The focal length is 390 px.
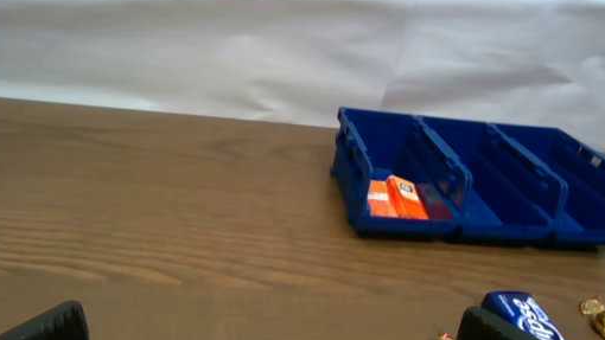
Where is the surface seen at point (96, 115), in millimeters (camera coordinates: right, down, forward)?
(-308, -82, 551)

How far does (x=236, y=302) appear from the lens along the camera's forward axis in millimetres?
306

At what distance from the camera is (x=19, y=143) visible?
1.492 feet

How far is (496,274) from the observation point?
1.279ft

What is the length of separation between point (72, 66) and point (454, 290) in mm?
567

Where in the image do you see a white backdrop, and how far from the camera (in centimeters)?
(131, 44), 52.4 centimeters

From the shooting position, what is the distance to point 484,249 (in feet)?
1.386

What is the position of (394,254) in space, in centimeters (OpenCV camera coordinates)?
(9.1, 8.5, 39.3)

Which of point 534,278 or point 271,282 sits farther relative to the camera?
point 534,278

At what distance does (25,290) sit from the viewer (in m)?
0.276

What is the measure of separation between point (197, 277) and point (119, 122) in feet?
1.082

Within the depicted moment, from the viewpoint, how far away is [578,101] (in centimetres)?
63.4

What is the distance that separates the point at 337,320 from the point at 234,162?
0.852 ft

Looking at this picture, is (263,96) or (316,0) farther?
(263,96)

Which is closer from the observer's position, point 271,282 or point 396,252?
point 271,282

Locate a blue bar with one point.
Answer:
(532,324)

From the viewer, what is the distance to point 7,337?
2.75 inches

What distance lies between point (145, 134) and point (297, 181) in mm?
228

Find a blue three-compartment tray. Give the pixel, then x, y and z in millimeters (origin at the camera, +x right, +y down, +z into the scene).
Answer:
(488,229), at (186, 60, 405)

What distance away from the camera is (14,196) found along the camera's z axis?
369mm
